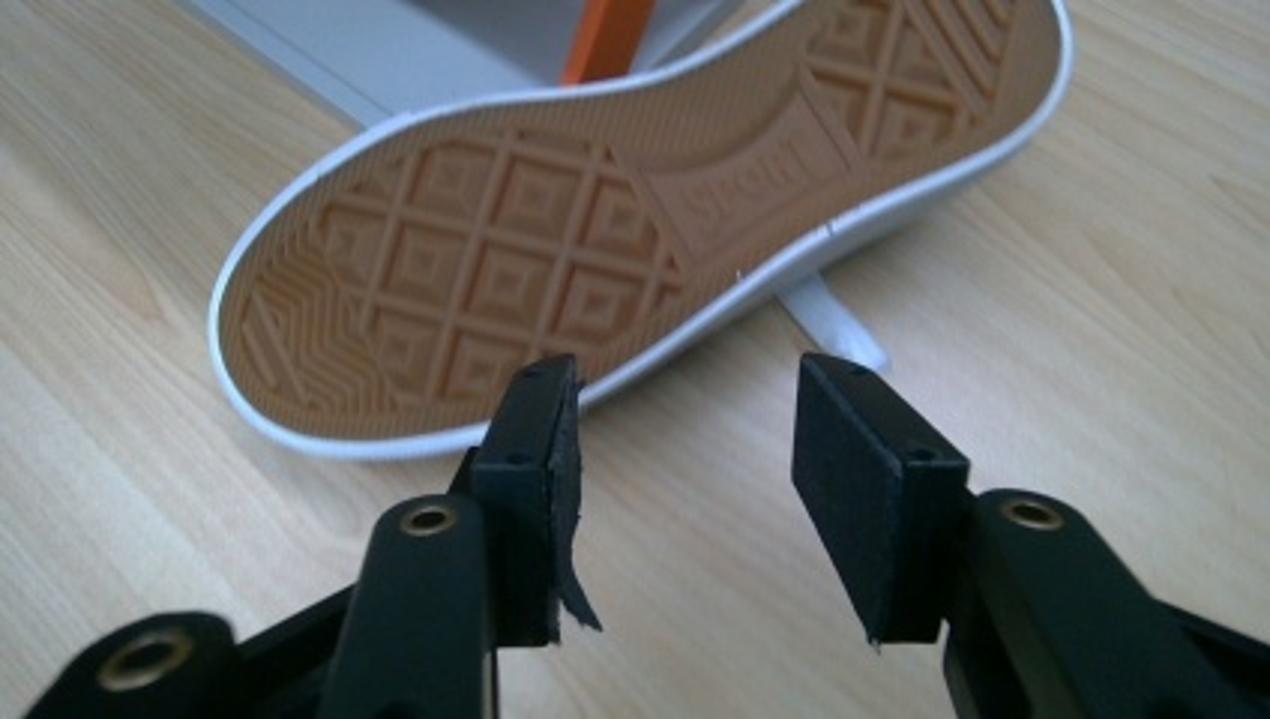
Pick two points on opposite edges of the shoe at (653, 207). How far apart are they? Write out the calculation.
Physical size ≈ 24.6 cm
Edge pixels: (215, 354), (1067, 70)
Size in pixels = √((1067 - 215)² + (354 - 70)²) = 898 px
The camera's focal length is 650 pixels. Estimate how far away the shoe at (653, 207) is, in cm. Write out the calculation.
Depth = focal length · physical size / size in pixels = 650 · 24.6 / 898 = 17.8 cm
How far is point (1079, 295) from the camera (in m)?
0.226
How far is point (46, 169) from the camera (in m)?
0.241
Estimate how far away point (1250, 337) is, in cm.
22.1
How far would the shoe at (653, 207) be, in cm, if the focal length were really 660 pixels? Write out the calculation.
Depth = focal length · physical size / size in pixels = 660 · 24.6 / 898 = 18.1 cm
